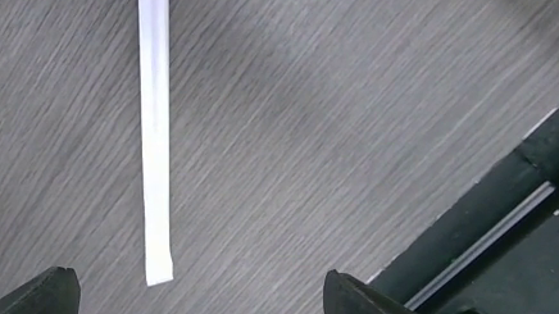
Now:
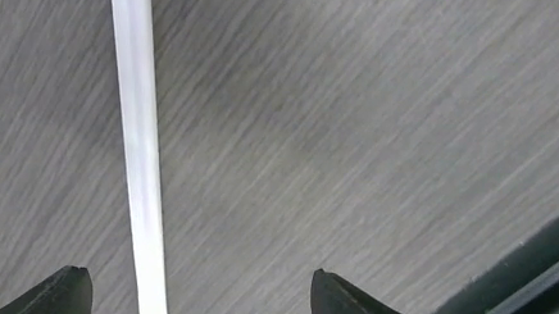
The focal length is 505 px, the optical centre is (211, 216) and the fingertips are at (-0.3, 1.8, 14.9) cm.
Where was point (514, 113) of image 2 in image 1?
[462, 62]
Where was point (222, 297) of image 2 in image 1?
[219, 234]
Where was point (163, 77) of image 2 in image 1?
[175, 25]
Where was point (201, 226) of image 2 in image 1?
[203, 162]
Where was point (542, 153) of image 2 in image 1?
[488, 97]
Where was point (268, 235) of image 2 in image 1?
[260, 172]
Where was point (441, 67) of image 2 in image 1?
[401, 20]
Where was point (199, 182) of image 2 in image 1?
[202, 121]
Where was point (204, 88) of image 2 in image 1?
[208, 36]
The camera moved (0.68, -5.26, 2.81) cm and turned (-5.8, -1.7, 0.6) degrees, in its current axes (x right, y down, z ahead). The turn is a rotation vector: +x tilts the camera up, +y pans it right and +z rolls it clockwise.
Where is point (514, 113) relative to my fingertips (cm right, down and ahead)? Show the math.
Same point in image 1: (462, 62)
Lens distortion: small
With the camera's turn undone = (462, 62) rotated by (5.8, 1.7, -0.6) degrees = (489, -2)
Shift in y = -2 - 113 = -115 px
Pixels from centre = -2 - 216 = -218 px
Depth = (focal length * move down - pixels from centre * move ahead) / shift = (505 * (-5.26) - (-218) * 2.81) / (-115) = (-2656.3 - (-612.58)) / (-115) = -2043.72 / (-115) = 17.8 cm
Right of the camera = (x - centre x) * depth / focal length = (514 - 211) * 17.8 / 505 = 10.7 cm
Down from the camera = (y - centre y) * depth / focal length = (113 - 216) * 17.8 / 505 = -3.6 cm
From the fingertips = (right, down, depth) - fingertips = (10.7, -3.6, 17.8) - (-0.3, 1.8, 14.9) = (11.0, -5.4, 2.9) cm
Would closing now pinch that exact spot? no
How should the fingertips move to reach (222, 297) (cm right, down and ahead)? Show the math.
Same point in image 1: (219, 234)
Lens distortion: small
With the camera's turn undone = (219, 234) rotated by (5.8, 1.7, -0.6) degrees = (234, 183)
Shift in y = 183 - 297 = -114 px
Pixels from centre = 183 - 216 = -33 px
Depth = (focal length * move down - pixels from centre * move ahead) / shift = (505 * (-5.26) - (-33) * 2.81) / (-114) = (-2656.3 - (-92.73)) / (-114) = -2563.57 / (-114) = 22.5 cm
Right of the camera = (x - centre x) * depth / focal length = (222 - 211) * 22.5 / 505 = 0.5 cm
Down from the camera = (y - centre y) * depth / focal length = (297 - 216) * 22.5 / 505 = 3.6 cm
From the fingertips = (right, down, depth) - fingertips = (0.5, 3.6, 22.5) - (-0.3, 1.8, 14.9) = (0.8, 1.8, 7.6) cm
Would closing now pinch that exact spot? no
